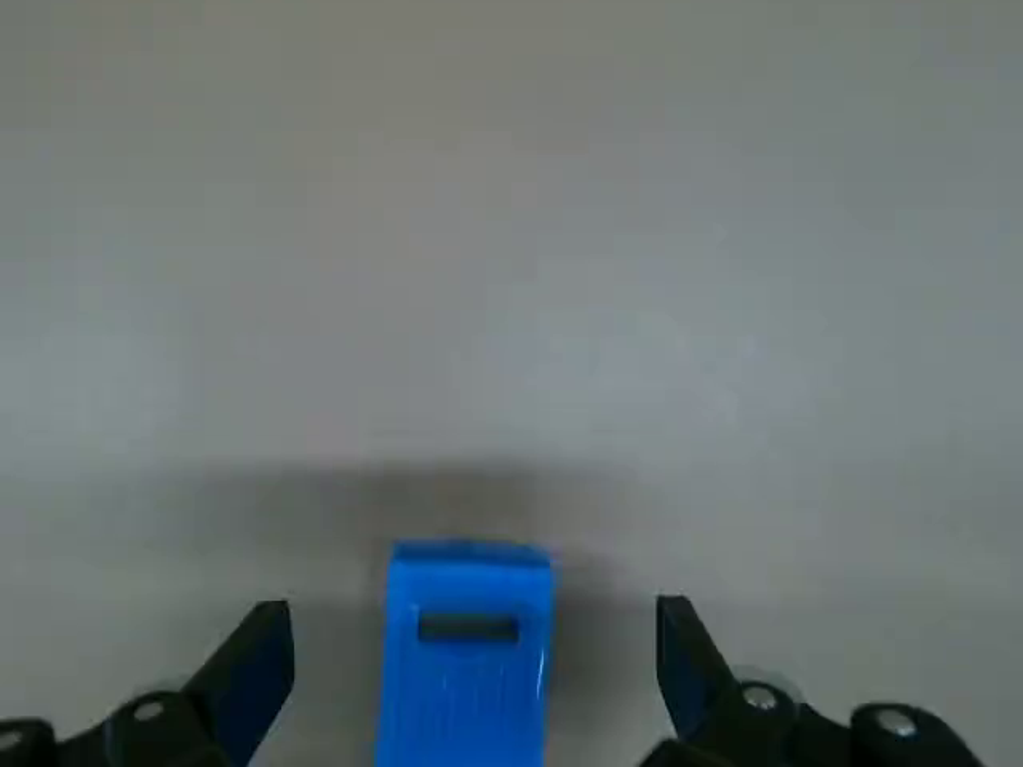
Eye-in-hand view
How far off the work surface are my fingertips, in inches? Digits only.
2.5
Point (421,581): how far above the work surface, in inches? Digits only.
1.5
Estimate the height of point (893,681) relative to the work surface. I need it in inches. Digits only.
0.0
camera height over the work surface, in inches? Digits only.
8.8
